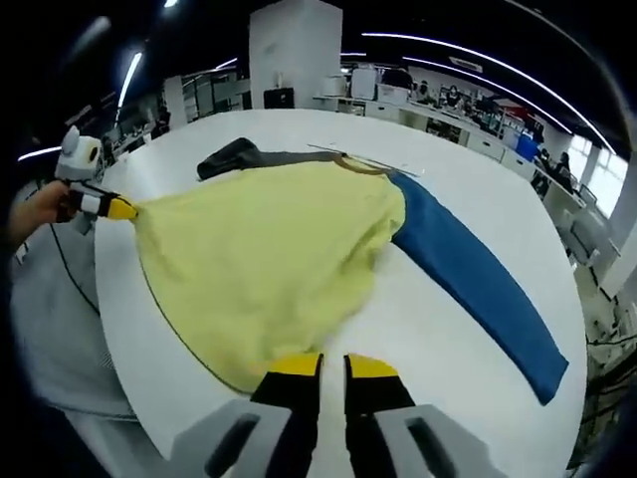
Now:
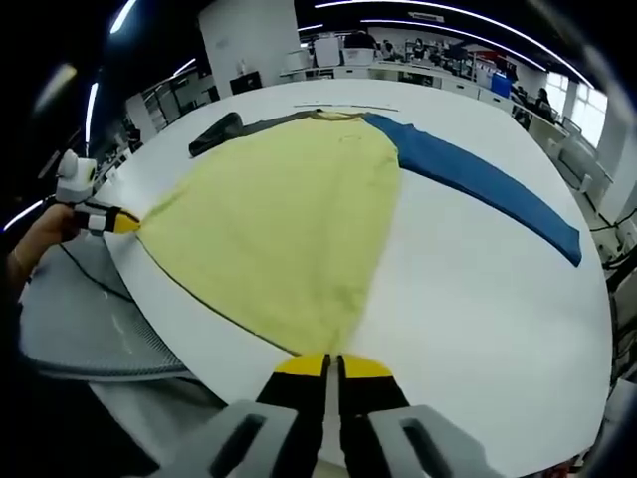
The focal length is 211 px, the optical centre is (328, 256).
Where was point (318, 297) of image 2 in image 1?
hidden
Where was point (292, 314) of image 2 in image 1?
hidden
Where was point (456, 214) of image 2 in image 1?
[441, 345]
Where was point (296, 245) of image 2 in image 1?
[252, 350]
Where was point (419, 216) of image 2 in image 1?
[396, 345]
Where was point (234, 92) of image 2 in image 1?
[265, 105]
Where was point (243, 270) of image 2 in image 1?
[199, 355]
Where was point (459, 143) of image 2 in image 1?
[476, 232]
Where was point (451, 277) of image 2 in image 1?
hidden
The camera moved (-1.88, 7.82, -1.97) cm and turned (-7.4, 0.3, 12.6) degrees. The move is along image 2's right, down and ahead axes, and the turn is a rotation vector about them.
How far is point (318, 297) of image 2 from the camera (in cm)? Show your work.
Same point in image 1: hidden, so can't triangulate
Estimated depth ≈ 15.3 cm
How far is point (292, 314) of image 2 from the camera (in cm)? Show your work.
Same point in image 1: hidden, so can't triangulate
Estimated depth ≈ 14.8 cm
